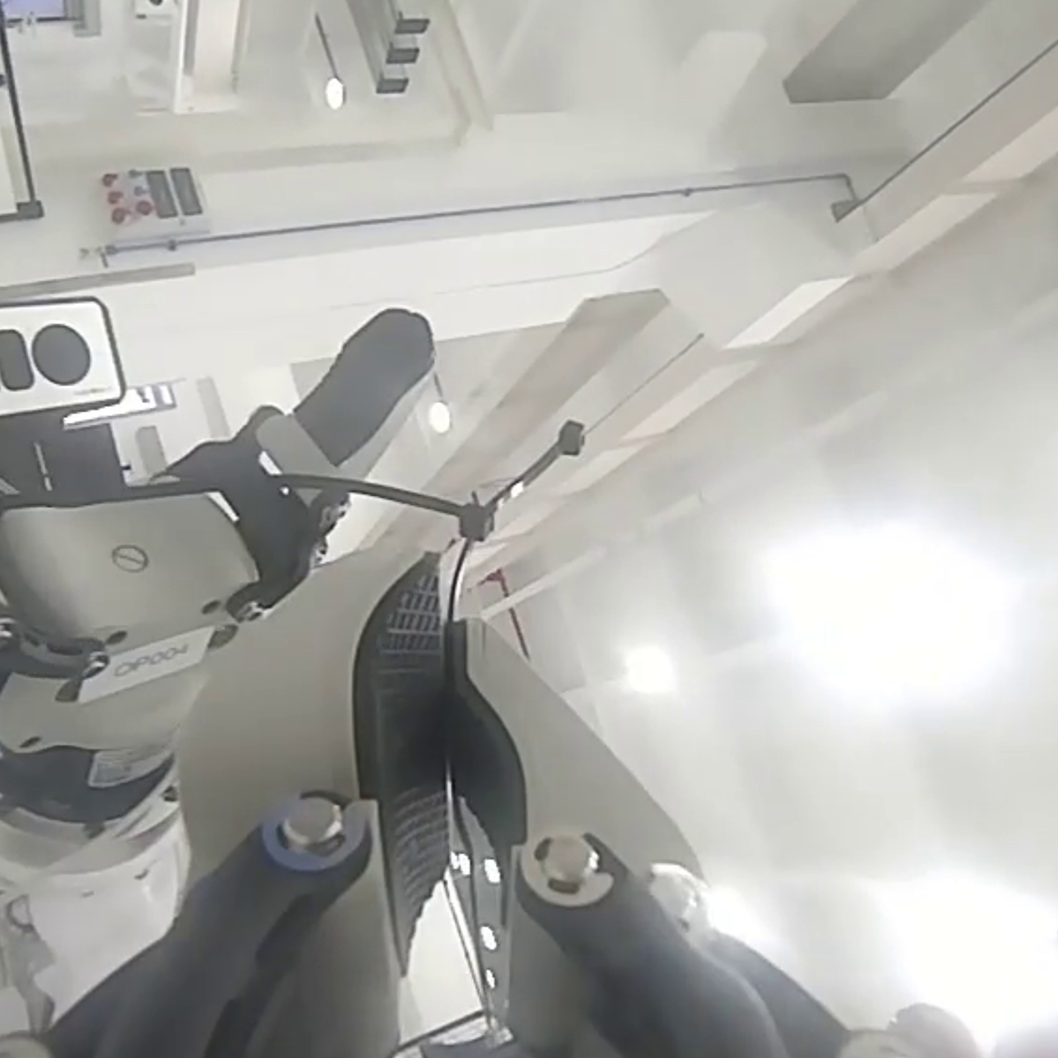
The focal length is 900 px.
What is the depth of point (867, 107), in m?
6.335
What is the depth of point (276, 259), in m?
4.717
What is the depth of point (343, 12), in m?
5.321
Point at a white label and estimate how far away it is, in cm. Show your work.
Pixel: (165, 658)
Opposite edges: (79, 686), (209, 642)
Size in pixels = √((209 − 79)² + (686 − 642)²) = 137 px
Real size ≈ 3.2 cm
Distance from the camera = focal length × real size / size in pixels = 900 × 3.2 / 137 = 21.0 cm
